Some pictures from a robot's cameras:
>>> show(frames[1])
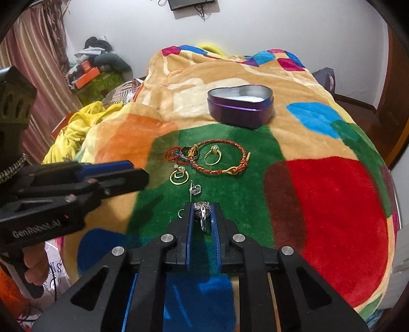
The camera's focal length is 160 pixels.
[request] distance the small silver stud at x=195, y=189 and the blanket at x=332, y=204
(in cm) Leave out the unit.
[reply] 12.7
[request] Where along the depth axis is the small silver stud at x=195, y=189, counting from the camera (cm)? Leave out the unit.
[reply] 14.2
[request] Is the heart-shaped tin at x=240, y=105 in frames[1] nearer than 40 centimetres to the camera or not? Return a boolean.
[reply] true
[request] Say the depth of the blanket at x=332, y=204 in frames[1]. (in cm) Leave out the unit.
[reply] 9.8
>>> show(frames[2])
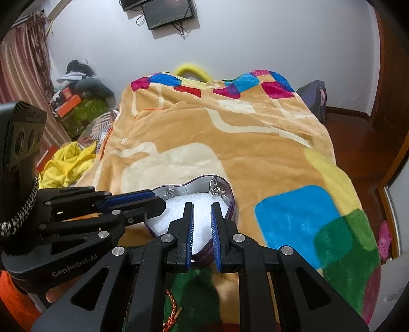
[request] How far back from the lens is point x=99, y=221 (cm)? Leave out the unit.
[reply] 8.9
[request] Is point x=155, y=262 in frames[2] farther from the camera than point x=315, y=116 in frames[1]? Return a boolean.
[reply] false
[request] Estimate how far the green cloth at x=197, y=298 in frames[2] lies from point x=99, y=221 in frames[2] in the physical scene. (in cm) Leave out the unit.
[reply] 10.6
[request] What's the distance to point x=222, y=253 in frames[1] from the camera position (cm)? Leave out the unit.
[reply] 6.9
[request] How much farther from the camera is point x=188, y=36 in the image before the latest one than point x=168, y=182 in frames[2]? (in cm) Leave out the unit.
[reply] 85.1
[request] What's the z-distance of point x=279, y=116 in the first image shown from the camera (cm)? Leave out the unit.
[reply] 19.6
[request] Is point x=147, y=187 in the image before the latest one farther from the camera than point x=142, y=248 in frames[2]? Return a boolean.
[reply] true
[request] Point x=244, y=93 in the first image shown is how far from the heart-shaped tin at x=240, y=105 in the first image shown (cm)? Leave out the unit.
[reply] 8.0
